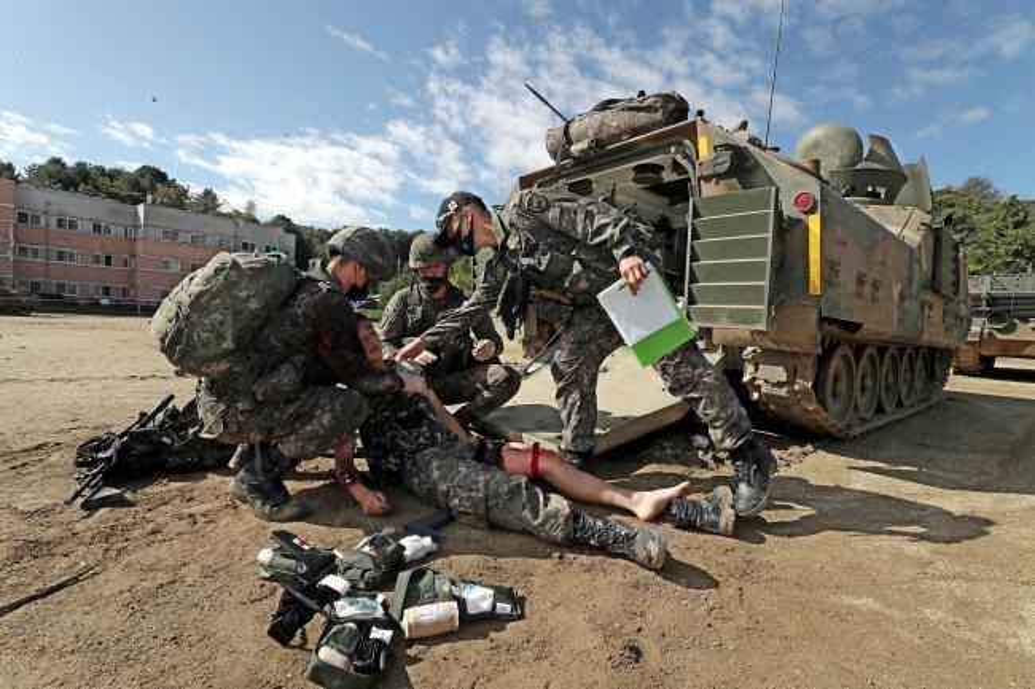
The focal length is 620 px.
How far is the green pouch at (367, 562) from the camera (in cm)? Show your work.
Edges: (344, 578), (400, 539)
Physical size ≈ 24.3 cm
Size in pixels = sqrt((400 - 344)^2 + (578 - 539)^2) = 68 px
Depth = focal length * physical size / size in pixels = 620 * 24.3 / 68 = 221.6 cm
